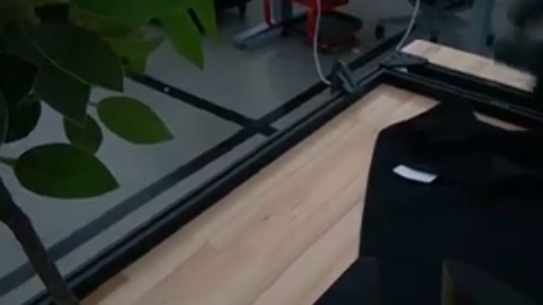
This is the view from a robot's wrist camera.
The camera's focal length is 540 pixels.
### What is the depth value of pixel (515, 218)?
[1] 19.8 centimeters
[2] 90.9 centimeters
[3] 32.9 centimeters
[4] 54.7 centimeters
[4]

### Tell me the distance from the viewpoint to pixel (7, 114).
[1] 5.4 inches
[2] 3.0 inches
[1]

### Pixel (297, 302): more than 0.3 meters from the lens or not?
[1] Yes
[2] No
[1]

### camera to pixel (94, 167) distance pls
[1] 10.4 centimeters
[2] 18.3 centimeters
[2]

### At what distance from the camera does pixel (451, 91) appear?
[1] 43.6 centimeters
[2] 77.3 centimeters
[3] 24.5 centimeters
[2]

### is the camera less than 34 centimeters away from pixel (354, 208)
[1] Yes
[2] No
[2]

